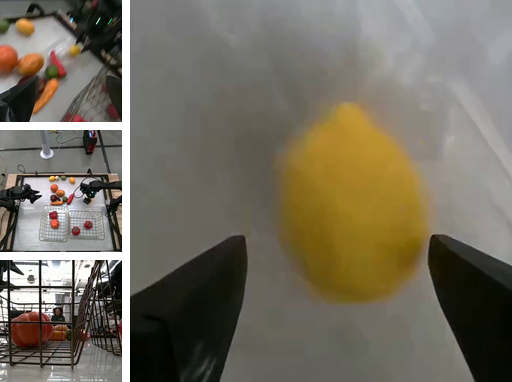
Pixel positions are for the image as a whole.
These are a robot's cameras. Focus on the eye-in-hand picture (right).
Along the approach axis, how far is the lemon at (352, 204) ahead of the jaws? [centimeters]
1.5 centimeters

